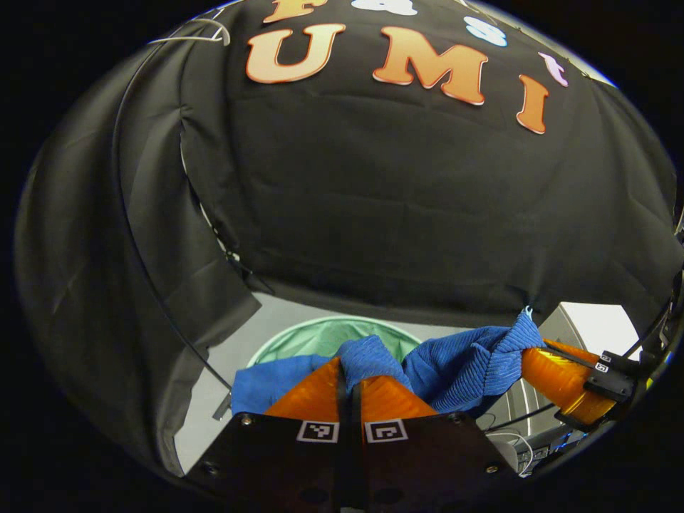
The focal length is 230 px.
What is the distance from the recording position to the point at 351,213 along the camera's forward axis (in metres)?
0.772

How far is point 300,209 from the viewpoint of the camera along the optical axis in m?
0.801

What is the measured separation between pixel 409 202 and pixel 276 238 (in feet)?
1.780

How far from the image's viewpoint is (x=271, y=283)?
3.559ft

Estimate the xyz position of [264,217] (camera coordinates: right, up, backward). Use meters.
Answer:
(-0.306, 0.174, -0.852)

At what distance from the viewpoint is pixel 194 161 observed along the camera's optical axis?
630 mm

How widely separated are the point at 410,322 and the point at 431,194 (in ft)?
2.367

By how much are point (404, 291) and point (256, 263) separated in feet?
2.270

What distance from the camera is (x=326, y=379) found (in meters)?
0.114

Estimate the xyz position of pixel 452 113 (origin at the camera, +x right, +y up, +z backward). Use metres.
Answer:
(0.312, 0.474, -0.477)

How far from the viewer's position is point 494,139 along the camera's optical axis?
486mm

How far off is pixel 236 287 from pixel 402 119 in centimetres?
97.9

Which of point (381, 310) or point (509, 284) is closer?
point (509, 284)

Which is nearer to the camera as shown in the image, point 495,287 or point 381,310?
point 495,287

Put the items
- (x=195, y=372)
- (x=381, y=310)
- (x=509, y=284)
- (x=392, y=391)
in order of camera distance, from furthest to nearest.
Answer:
(x=381, y=310), (x=509, y=284), (x=195, y=372), (x=392, y=391)

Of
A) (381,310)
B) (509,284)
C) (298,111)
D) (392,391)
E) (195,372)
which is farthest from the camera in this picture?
(381,310)

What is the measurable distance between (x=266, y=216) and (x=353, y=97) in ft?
1.921

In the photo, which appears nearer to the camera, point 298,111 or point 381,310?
point 298,111

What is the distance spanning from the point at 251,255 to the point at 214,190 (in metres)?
0.383

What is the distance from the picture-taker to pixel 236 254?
0.955 metres

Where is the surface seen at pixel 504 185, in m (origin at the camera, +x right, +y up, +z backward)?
(0.528, 0.267, -0.570)

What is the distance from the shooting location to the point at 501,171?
0.544 meters

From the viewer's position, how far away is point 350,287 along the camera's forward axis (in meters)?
1.008
